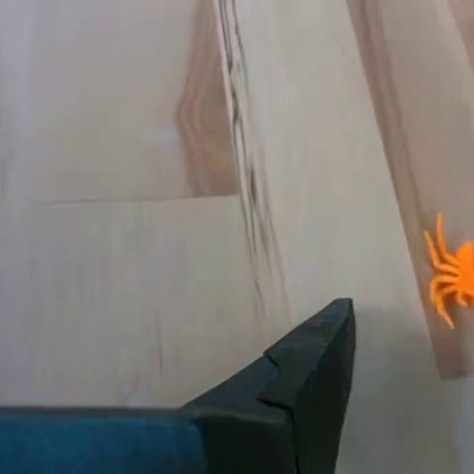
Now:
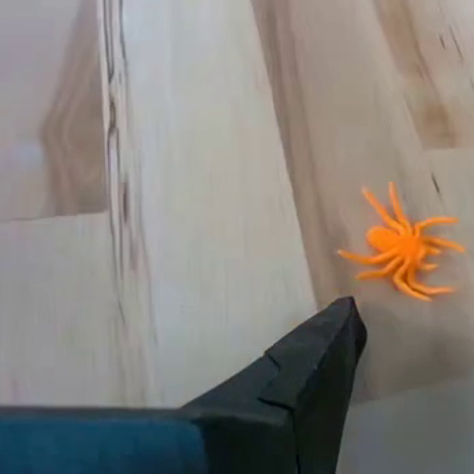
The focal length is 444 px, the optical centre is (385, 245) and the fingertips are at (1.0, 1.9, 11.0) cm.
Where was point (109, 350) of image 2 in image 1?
[249, 324]
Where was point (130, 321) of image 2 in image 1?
[266, 299]
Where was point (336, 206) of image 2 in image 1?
[431, 202]
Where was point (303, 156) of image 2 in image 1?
[401, 154]
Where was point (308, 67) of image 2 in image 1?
[399, 71]
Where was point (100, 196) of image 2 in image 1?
[231, 178]
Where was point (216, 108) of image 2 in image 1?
[324, 104]
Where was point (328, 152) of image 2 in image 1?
[422, 151]
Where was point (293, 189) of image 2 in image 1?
[394, 185]
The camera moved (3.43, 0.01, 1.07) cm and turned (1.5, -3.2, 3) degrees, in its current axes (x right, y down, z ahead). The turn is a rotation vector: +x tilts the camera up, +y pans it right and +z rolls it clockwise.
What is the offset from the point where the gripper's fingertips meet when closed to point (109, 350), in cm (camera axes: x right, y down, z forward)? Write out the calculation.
Same point in image 1: (249, 324)
Lens distortion: small
Corrected for the turn = (249, 324) rotated by (-1.5, 3.2, -3) degrees = (280, 341)
Parallax in x = 280 - 109 = 171 px
Pixels from centre = 280 - 385 = -105 px
Depth = (focal length * move right - pixels from centre * move ahead) / parallax = (444 * 3.43 - (-105) * 1.07) / 171 = (1522.92 - (-112.35)) / 171 = 1635.27 / 171 = 9.6 cm
Right of the camera = (x - centre x) * depth / focal length = (109 - 385) * 9.6 / 444 = -6.0 cm
Down from the camera = (y - centre y) * depth / focal length = (350 - 245) * 9.6 / 444 = 2.3 cm
Offset = (right, down, depth) - fingertips = (-6.0, 2.3, 9.6) - (1.0, 1.9, 11.0) = (-7.0, 0.4, -1.4) cm
Would the fingertips close on that exact spot? no
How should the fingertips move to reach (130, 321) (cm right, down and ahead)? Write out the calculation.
Same point in image 1: (266, 299)
Lens distortion: small
Corrected for the turn = (266, 299) rotated by (-1.5, 3.2, -3) degrees = (295, 316)
Parallax in x = 295 - 130 = 165 px
Pixels from centre = 295 - 385 = -90 px
Depth = (focal length * move right - pixels from centre * move ahead) / parallax = (444 * 3.43 - (-90) * 1.07) / 165 = (1522.92 - (-96.3)) / 165 = 1619.22 / 165 = 9.8 cm
Right of the camera = (x - centre x) * depth / focal length = (130 - 385) * 9.8 / 444 = -5.6 cm
Down from the camera = (y - centre y) * depth / focal length = (321 - 245) * 9.8 / 444 = 1.7 cm
Offset = (right, down, depth) - fingertips = (-5.6, 1.7, 9.8) - (1.0, 1.9, 11.0) = (-6.6, -0.2, -1.2) cm
Would the fingertips close on that exact spot? no
